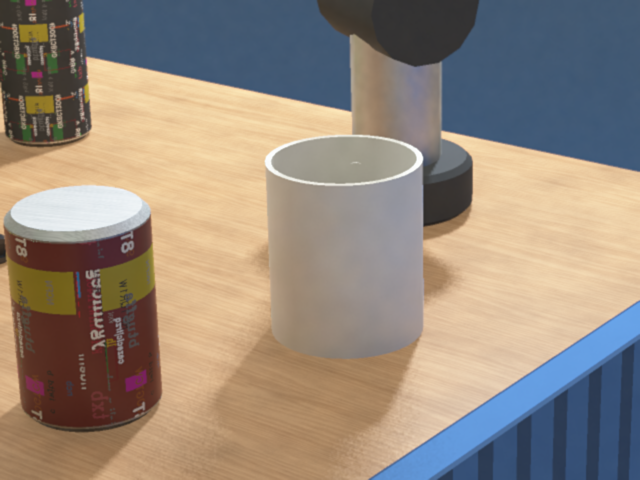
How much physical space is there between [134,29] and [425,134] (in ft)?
14.210

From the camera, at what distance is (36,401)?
0.912 m

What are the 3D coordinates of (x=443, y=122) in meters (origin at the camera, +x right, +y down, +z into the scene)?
(0.309, -0.294, 4.479)

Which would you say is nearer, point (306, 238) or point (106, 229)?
point (106, 229)

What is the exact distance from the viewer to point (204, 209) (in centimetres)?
121.3

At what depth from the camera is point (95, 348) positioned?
2.927 feet

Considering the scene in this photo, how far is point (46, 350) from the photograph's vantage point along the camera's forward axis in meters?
0.895

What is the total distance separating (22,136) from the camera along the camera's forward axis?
4.411 feet

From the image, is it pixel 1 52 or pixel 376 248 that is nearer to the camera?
pixel 376 248

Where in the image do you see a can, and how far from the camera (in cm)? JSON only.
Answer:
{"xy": [84, 307], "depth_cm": 88.3}

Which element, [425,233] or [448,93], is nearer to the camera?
[425,233]

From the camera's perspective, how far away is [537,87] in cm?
474.0

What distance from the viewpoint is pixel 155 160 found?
1.312m

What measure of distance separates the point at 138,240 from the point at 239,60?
4206 millimetres

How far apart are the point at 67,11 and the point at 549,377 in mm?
701

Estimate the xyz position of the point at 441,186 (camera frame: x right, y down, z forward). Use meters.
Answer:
(0.079, -0.035, 1.163)

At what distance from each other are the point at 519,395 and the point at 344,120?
711 millimetres

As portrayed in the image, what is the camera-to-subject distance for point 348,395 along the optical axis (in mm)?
944
